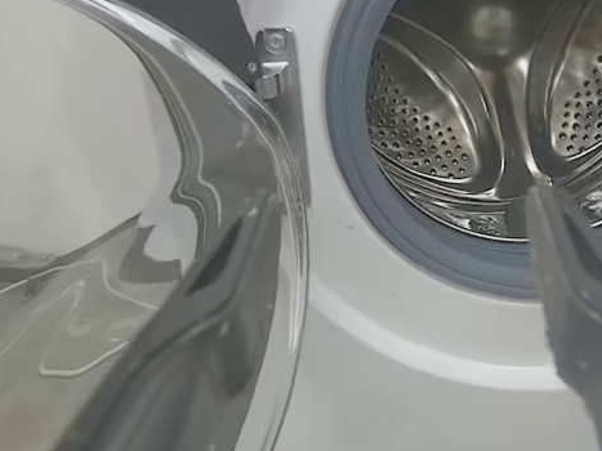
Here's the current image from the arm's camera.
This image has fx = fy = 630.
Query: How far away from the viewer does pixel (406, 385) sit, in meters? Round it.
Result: It's roughly 0.56 m from the lens.
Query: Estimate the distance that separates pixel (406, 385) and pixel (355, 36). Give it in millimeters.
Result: They're about 302 mm apart.
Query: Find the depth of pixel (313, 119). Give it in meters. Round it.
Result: About 0.49 m from the camera.
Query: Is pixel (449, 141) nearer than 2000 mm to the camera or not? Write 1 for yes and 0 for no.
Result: 1
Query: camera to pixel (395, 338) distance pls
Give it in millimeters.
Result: Depth: 558 mm.
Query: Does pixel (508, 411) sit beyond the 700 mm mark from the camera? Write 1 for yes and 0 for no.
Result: 0
